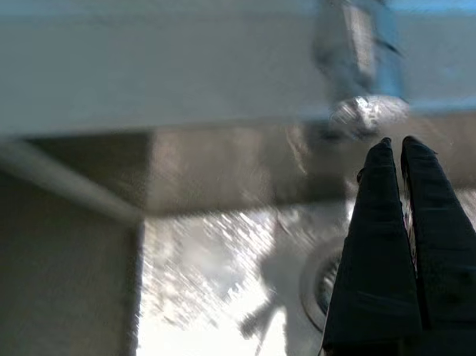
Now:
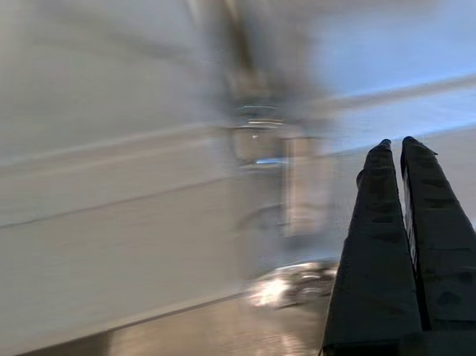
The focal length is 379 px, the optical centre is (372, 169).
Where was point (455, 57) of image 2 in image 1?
out of view
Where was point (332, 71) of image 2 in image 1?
out of view
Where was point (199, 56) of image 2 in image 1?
out of view
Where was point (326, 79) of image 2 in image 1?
out of view
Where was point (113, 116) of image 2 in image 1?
out of view
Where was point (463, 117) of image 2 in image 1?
out of view
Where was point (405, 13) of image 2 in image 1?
out of view
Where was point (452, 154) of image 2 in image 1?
out of view
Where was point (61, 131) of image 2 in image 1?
out of view
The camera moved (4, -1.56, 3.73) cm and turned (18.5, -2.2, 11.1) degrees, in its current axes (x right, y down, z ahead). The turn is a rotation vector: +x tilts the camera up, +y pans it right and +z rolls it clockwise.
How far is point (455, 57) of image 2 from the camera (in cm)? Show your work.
Match in image 1: out of view, so can't triangulate
Estimated depth ≈ 26.1 cm
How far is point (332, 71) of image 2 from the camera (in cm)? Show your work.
Match in image 1: out of view, so can't triangulate
Estimated depth ≈ 24.0 cm
